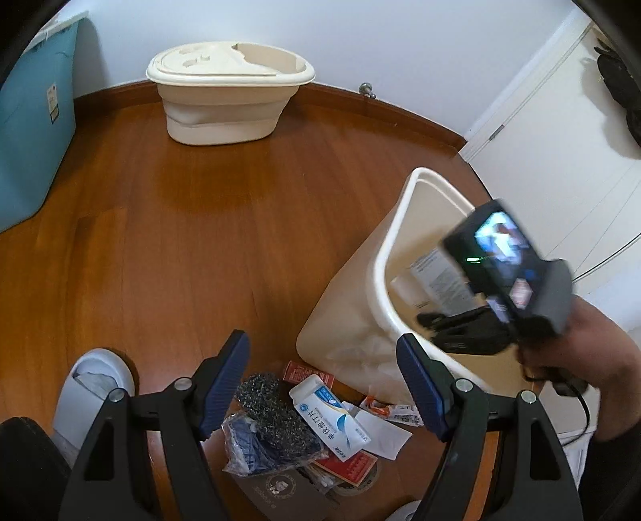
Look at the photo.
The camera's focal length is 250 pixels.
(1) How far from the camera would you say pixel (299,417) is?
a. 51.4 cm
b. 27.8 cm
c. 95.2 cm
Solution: b
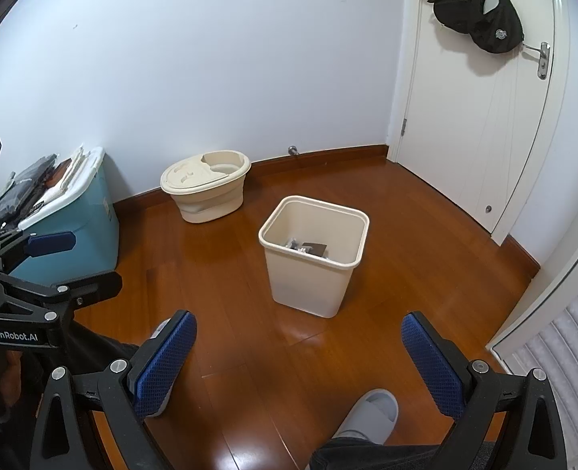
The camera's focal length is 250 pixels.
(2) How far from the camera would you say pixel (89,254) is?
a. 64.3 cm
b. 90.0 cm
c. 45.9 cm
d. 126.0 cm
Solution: a
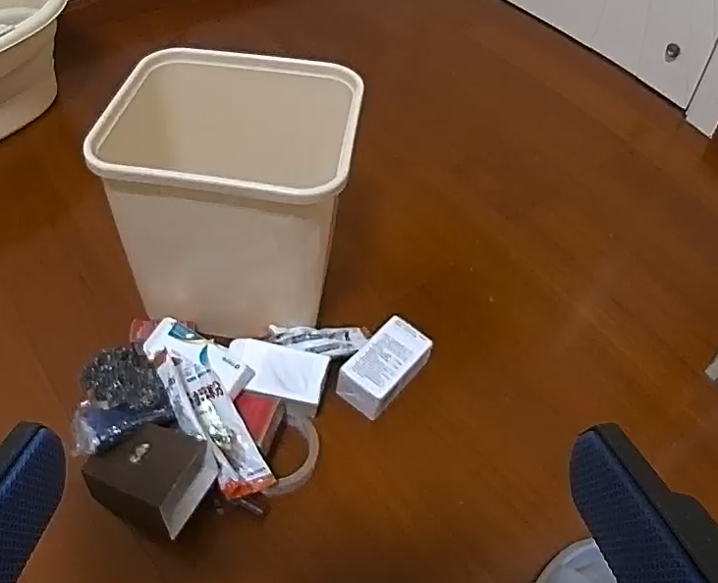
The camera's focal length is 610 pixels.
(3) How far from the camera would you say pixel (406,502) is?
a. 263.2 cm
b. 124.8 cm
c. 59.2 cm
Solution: c
